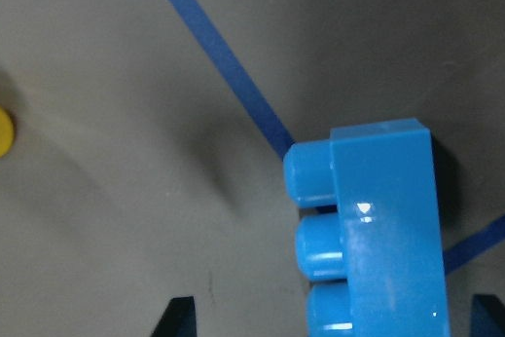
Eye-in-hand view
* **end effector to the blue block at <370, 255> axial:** 1.7 centimeters
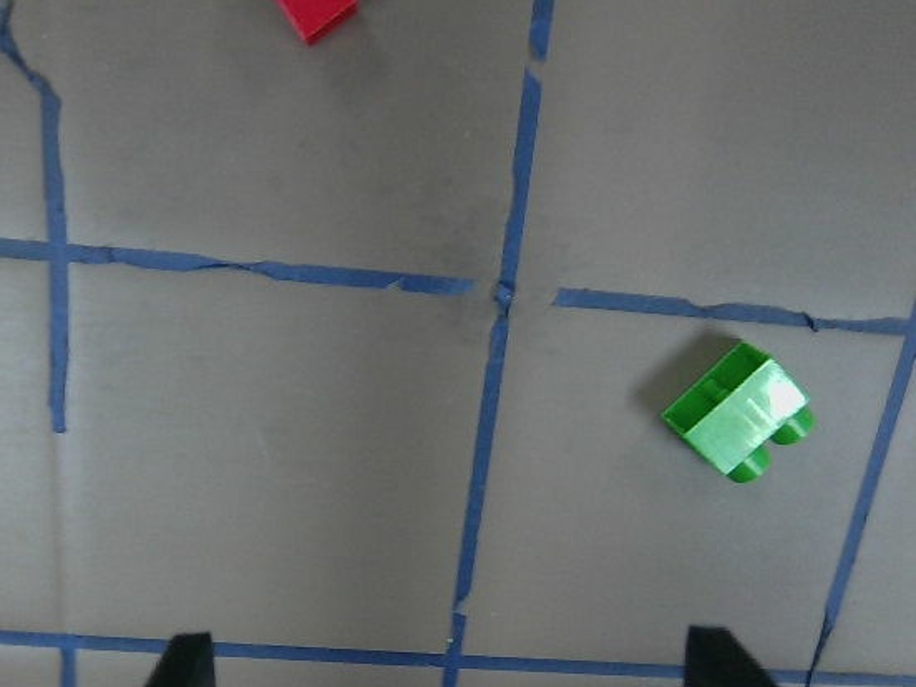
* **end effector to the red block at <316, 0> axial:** 21.7 centimeters
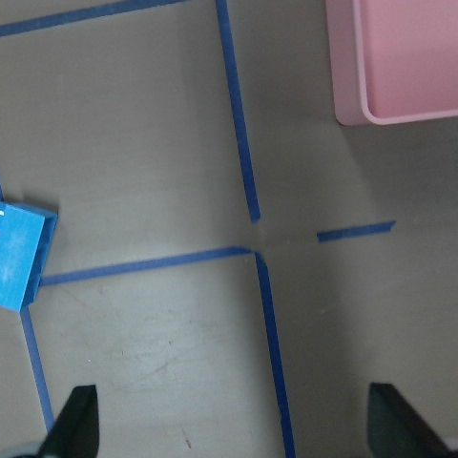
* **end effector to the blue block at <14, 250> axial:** 24.0 centimeters
